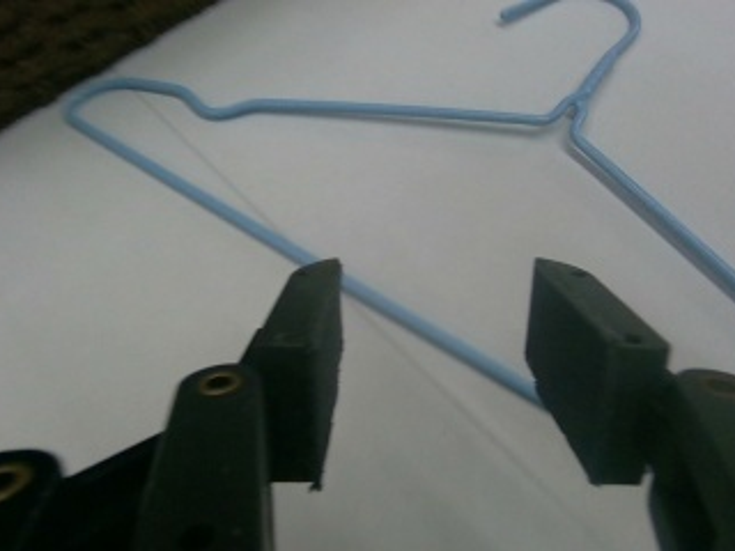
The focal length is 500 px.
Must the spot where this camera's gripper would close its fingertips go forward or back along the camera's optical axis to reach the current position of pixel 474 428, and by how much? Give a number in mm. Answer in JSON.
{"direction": "forward", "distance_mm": 39}

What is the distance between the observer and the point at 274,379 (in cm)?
7.3

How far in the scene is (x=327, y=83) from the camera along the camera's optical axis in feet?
0.743

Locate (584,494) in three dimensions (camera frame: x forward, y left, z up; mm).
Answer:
(139, -62, -63)

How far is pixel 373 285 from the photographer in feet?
0.580

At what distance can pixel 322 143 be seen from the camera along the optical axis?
0.210 metres

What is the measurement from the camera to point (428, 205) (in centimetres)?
19.0

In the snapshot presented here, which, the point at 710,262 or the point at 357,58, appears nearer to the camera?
the point at 710,262

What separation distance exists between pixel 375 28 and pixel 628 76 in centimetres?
11.8

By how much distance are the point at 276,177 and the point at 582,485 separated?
0.154 metres

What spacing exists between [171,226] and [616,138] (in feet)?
0.592

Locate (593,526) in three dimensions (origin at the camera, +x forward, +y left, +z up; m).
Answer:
(0.135, -0.063, -0.070)

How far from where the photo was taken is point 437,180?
19.5 centimetres

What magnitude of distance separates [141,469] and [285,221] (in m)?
0.136

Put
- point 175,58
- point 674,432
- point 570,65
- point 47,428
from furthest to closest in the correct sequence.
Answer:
1. point 175,58
2. point 570,65
3. point 47,428
4. point 674,432

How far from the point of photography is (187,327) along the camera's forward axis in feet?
0.581

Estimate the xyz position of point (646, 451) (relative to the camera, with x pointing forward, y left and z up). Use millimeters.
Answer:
(72, -41, -26)

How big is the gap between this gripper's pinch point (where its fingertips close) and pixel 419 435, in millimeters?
58

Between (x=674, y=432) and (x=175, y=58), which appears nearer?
(x=674, y=432)

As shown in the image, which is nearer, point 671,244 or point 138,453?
point 138,453

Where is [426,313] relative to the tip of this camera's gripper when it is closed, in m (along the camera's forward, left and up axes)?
(0.058, -0.006, -0.007)

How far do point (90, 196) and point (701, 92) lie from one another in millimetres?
258

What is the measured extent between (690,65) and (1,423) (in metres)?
0.299

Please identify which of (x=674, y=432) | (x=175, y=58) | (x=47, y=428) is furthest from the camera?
(x=175, y=58)

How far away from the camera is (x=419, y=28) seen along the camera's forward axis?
23.8 cm

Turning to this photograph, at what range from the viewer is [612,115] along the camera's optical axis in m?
0.202

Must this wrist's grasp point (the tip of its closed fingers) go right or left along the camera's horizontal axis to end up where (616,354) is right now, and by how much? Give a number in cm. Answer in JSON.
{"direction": "right", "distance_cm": 2.1}
